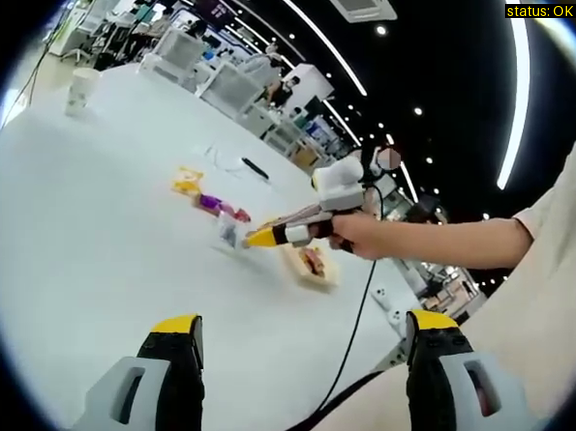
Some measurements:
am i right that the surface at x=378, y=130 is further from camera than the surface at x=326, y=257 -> Yes.
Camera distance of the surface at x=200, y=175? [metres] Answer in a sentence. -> Its depth is about 0.392 m.
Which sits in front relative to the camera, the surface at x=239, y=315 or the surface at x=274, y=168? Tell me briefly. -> The surface at x=239, y=315, I think.
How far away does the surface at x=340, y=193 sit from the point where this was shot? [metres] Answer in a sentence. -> Its depth is about 0.289 m.
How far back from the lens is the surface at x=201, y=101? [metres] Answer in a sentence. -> The camera is 0.847 m from the surface at x=201, y=101.
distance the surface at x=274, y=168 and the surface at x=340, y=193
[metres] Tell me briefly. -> Straight line: 0.674 m.
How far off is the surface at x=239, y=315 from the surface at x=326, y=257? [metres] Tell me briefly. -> Around 0.388 m.
